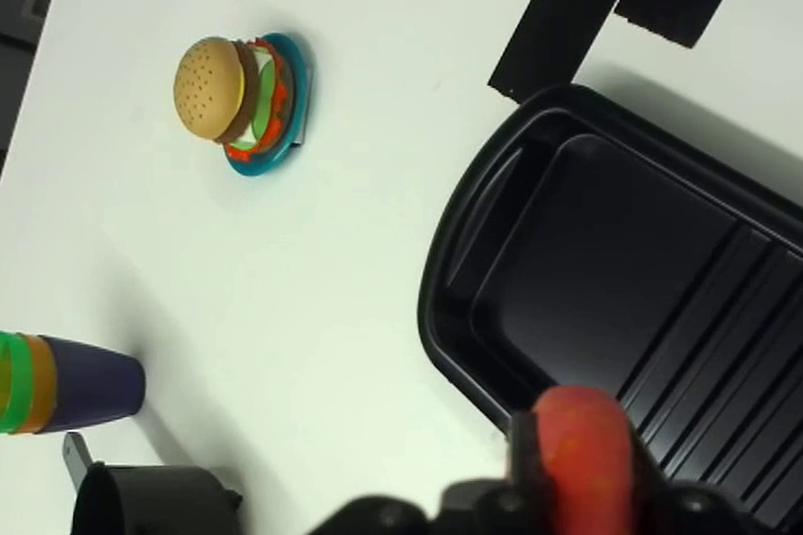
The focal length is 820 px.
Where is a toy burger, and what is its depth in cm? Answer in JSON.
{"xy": [242, 79], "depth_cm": 54.4}
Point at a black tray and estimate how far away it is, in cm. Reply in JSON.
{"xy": [632, 278], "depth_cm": 39.0}
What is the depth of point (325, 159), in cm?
55.8
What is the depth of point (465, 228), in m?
0.433
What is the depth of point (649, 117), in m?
0.395
